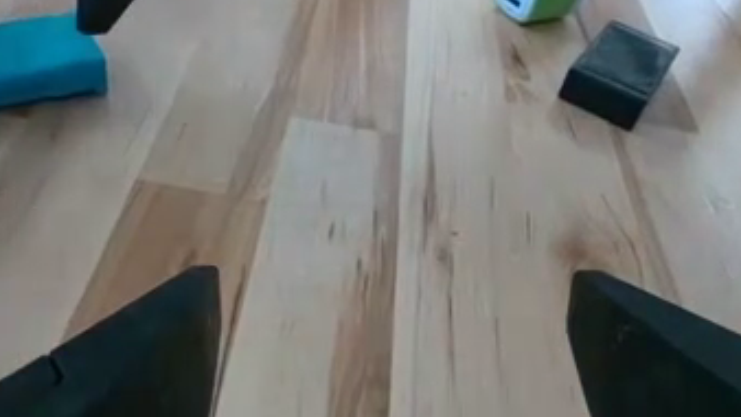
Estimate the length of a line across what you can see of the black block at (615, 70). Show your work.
Physical span ≈ 3.4 cm
Edges: (583, 54), (655, 90)
Apparent span = √((655 - 583)² + (90 - 54)²) = 80 px
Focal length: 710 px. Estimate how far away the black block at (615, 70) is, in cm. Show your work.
Depth = focal length · physical span / apparent span = 710 · 3.4 / 80 = 30.2 cm
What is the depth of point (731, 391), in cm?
7.0
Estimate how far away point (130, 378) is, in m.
0.07
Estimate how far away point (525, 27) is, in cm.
35.7
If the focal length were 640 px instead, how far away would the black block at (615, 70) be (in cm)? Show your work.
Depth = focal length · physical span / apparent span = 640 · 3.4 / 80 = 27.2 cm
